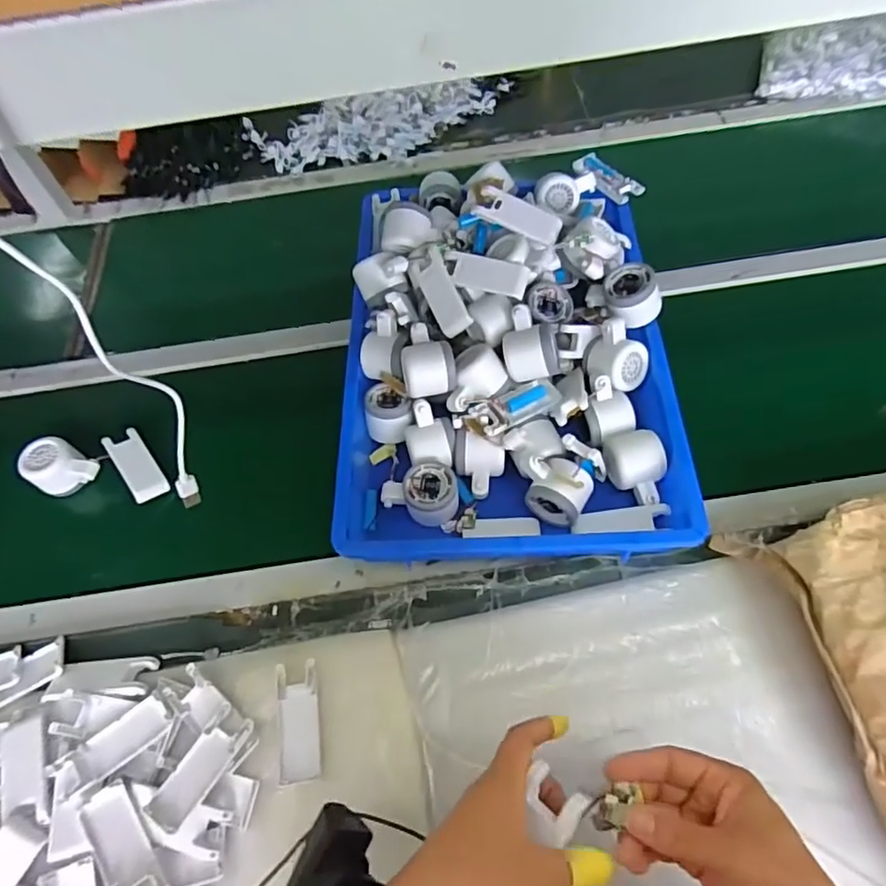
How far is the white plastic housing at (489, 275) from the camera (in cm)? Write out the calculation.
Endpoints: (446, 257), (533, 275)
Actual span ≈ 10.1 cm
Apparent span = √((533 − 446)² + (275 − 257)²) = 89 px
Focal length ≈ 590 px
Depth = focal length × actual span / apparent span = 590 × 10.1 / 89 = 67.0 cm
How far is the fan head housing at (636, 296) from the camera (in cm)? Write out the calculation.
Endpoints: (632, 263), (632, 329)
Actual span ≈ 7.7 cm
Apparent span = 329 − 263 = 66 px
Depth = focal length × actual span / apparent span = 590 × 7.7 / 66 = 68.8 cm
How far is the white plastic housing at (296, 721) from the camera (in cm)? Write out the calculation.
Endpoints: (306, 661), (310, 780)
Actual span ≈ 11.2 cm
Apparent span = √((310 − 306)² + (780 − 661)²) = 119 px
Depth = focal length × actual span / apparent span = 590 × 11.2 / 119 = 55.5 cm
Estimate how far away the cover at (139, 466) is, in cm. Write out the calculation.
Endpoints: (105, 436), (145, 503)
Actual span ≈ 9.4 cm
Apparent span = √((145 − 105)² + (503 − 436)²) = 78 px
Depth = focal length × actual span / apparent span = 590 × 9.4 / 78 = 71.1 cm
